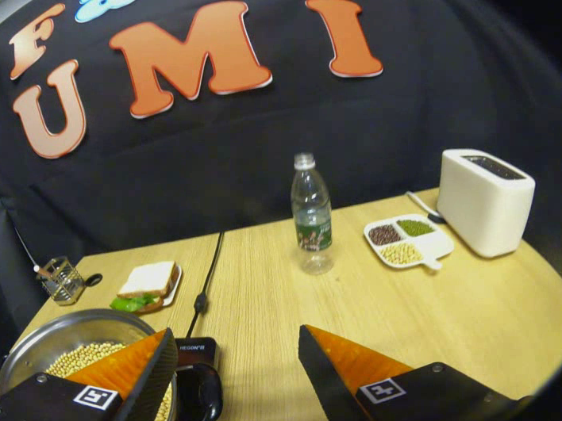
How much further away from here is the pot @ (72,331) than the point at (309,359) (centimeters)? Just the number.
12.2
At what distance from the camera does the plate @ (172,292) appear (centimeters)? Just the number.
42.1
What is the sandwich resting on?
A white plate on the table
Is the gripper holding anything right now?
No, nothing is between its fingers
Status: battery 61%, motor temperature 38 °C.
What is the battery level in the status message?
The battery level is 61%.
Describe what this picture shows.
A wooden table against a black cloth backdrop with large orange letters holds several items, including a plastic bottle, a sandwich, a metal bowl of beans and a white toaster, with gripper fingers in the foreground.
